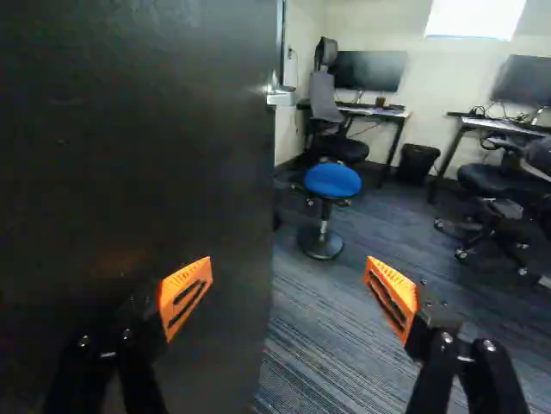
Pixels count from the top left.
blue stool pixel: (332,181)
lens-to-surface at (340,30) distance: 2.3 meters
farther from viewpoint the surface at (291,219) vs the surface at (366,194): the surface at (366,194)
